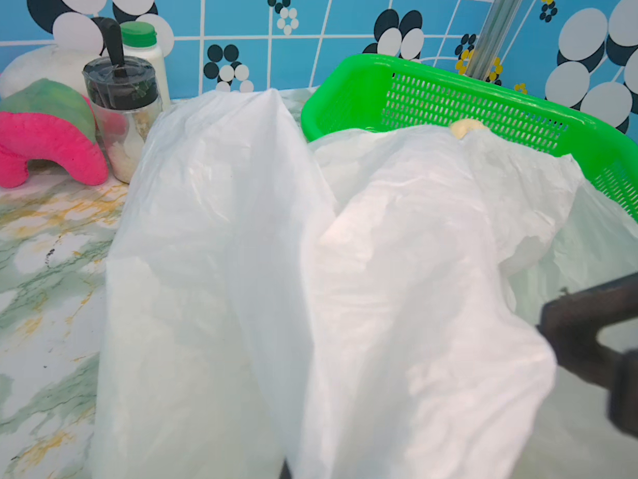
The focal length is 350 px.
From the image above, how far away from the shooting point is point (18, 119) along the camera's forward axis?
320mm

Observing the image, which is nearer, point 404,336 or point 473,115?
point 404,336

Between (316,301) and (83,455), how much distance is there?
243 mm

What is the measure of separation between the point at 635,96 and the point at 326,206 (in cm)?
76.8

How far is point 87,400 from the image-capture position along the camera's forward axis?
24.0cm

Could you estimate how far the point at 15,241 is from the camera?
1.033 ft

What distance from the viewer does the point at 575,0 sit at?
644 mm

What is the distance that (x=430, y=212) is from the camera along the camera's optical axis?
0.282 ft

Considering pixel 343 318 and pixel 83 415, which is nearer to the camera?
pixel 343 318

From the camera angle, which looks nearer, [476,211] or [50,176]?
[476,211]

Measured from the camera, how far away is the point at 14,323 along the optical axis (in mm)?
265

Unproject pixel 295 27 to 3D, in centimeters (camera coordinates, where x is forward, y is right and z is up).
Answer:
(58.2, -4.1, 33.4)

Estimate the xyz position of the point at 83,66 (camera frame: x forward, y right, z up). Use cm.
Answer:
(39.3, -27.5, 18.8)

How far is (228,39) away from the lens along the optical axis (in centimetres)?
54.5

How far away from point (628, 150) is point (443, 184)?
48.4 centimetres

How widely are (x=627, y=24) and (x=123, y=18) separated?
2.582ft

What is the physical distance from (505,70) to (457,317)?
89.2 centimetres

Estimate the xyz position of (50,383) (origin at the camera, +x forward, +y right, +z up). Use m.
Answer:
(0.243, -0.192, -0.096)

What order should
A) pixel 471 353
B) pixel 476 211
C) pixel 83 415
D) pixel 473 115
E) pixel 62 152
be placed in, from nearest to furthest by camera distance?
pixel 471 353 < pixel 476 211 < pixel 83 415 < pixel 62 152 < pixel 473 115

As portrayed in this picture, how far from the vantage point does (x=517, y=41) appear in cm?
74.8

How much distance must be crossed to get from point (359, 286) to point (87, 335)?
0.28 meters

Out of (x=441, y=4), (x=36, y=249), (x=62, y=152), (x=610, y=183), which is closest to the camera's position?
(x=36, y=249)

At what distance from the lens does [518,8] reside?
72.7 centimetres
